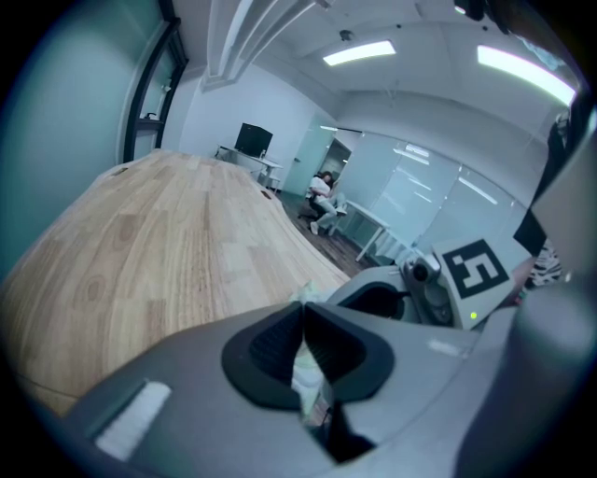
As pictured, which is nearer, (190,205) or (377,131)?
(190,205)

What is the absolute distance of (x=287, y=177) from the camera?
3.81m

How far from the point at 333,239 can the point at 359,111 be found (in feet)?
12.11

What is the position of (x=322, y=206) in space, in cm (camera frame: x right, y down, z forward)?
(41.3, -50.7, 259.4)

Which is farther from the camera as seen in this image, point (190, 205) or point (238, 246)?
point (190, 205)

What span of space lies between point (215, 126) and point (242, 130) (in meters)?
0.76

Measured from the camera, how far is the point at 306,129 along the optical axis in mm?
3264

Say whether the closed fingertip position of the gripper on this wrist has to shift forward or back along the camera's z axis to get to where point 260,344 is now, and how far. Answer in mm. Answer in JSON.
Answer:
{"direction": "back", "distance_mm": 54}

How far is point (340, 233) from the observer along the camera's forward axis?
3.25 meters

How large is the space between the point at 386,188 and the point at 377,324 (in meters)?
3.30

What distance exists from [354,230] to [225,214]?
311.7 centimetres

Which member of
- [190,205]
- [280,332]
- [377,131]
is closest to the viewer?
[280,332]

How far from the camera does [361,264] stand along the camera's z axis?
2.30 meters

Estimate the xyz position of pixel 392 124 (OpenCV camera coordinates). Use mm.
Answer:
(2134, -2536, 2423)

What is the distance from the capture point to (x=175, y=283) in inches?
6.52

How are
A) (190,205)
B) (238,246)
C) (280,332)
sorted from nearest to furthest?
(280,332)
(238,246)
(190,205)

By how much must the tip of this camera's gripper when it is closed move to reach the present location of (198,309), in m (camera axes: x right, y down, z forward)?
(-0.149, 0.052, 0.045)

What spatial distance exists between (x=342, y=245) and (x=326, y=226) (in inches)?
19.71

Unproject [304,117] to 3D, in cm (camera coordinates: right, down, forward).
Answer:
(11.1, -302.9, 303.6)

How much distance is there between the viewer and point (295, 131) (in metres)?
3.14

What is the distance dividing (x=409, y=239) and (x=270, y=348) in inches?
118.85

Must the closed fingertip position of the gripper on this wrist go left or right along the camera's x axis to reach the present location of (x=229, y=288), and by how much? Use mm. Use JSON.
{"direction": "left", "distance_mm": 123}

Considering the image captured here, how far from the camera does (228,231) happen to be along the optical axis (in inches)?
12.97

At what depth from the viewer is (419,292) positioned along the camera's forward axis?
0.11 meters

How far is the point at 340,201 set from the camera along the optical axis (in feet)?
8.88

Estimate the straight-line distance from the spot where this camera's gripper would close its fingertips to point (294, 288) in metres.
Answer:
0.17
